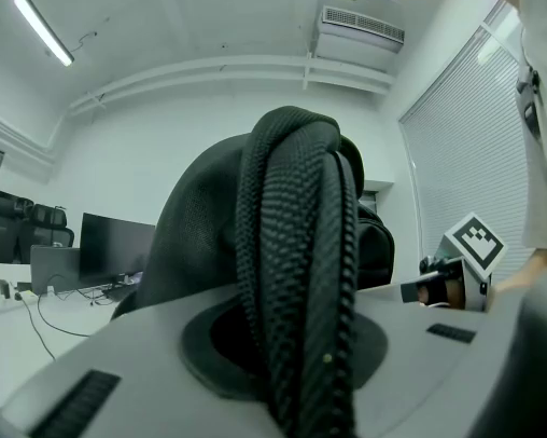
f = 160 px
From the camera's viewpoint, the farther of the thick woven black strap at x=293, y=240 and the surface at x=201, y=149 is the surface at x=201, y=149.
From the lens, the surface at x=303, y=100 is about one hundred fifty-six centimetres away.
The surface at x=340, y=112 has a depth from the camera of one hundred fifty-five centimetres.
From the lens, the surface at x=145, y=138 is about one hundred forty-eight centimetres away.
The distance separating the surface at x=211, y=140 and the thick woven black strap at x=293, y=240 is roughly one hundred seventy-four centimetres.
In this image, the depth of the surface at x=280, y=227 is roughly seven centimetres.
